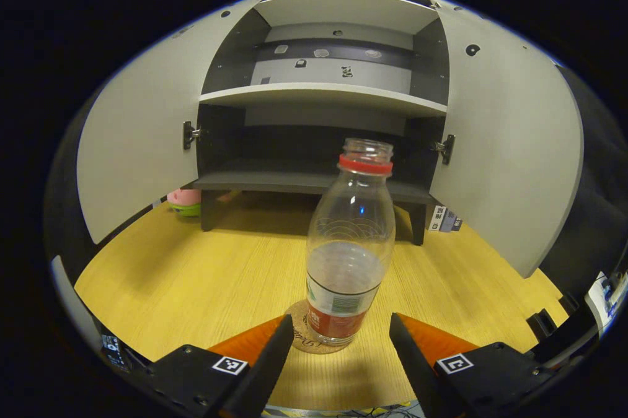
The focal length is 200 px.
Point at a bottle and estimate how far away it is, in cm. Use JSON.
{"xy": [351, 230], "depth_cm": 10.7}
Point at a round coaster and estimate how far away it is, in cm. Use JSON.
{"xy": [307, 344], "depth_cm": 17.7}
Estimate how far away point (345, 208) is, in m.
0.104
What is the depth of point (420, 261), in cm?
34.0
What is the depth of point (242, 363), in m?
0.065
